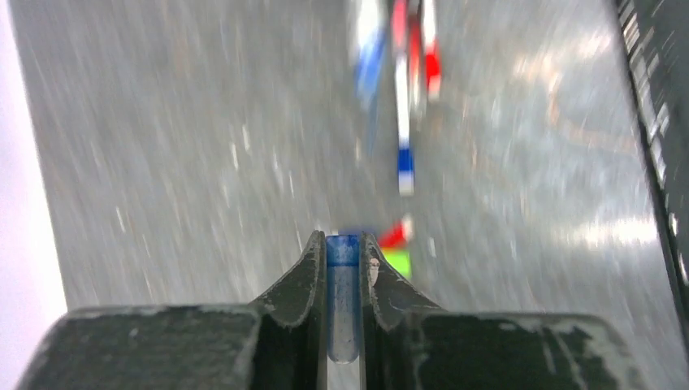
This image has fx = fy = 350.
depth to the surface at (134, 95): 43.0 cm
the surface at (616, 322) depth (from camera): 26.0 cm
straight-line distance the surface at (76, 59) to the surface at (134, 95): 12.2 cm
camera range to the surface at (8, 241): 48.3 cm
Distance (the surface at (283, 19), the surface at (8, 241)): 49.1 cm
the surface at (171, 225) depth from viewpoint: 42.0 cm
